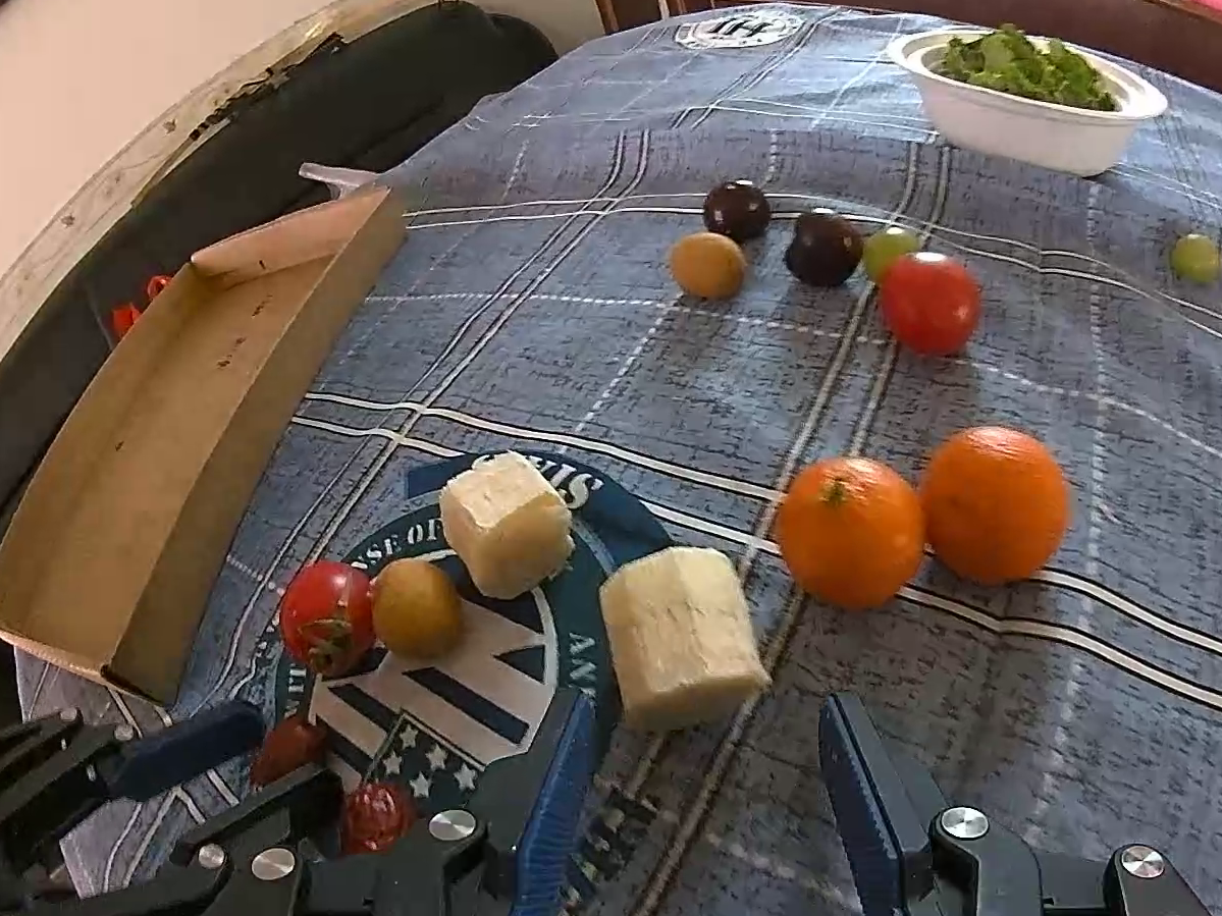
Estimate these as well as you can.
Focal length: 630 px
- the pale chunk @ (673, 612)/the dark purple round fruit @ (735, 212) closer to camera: The pale chunk.
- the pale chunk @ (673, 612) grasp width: 29 millimeters.
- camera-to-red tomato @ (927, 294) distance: 172 millimeters.
